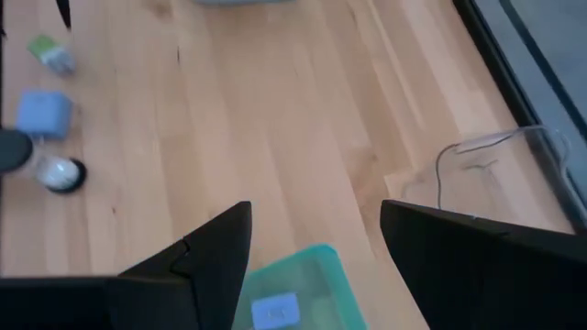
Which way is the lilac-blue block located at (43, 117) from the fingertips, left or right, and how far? left by 317 millimetres
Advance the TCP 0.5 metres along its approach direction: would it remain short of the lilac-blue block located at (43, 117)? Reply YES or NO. NO
